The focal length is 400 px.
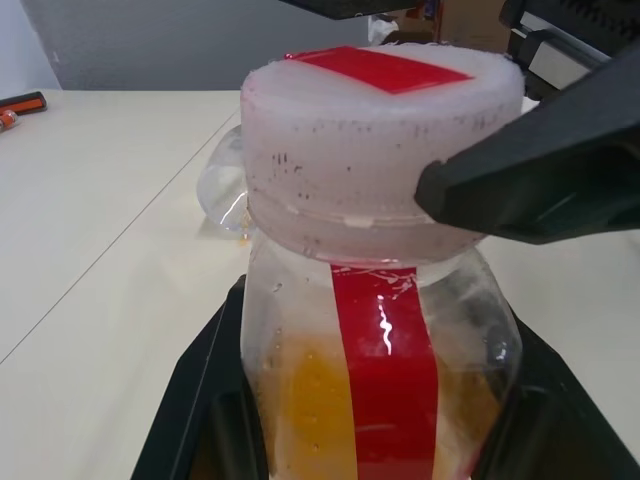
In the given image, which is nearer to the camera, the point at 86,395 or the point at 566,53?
the point at 566,53

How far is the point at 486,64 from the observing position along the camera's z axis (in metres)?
0.065

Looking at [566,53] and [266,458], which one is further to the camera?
[566,53]

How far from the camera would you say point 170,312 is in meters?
0.236

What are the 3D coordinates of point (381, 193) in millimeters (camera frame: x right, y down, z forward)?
(8, -7, 56)

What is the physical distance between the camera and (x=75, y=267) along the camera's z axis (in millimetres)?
276

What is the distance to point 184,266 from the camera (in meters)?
0.269

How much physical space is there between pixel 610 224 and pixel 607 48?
5.1 centimetres

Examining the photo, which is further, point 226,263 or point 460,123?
point 226,263

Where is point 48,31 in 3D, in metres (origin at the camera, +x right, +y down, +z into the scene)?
(-0.482, -0.365, 0.680)

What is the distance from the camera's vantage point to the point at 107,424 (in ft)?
0.595

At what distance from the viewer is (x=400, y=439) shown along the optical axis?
0.061 metres

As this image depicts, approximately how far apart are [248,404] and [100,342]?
7.88 inches

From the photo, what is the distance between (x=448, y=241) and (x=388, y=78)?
1.04 inches

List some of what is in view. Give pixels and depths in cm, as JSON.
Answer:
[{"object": "drink", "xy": [320, 404], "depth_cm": 6.0}]

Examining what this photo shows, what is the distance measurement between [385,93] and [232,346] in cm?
4.6

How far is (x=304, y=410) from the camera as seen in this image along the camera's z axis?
0.061 m

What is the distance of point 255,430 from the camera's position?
0.062 metres
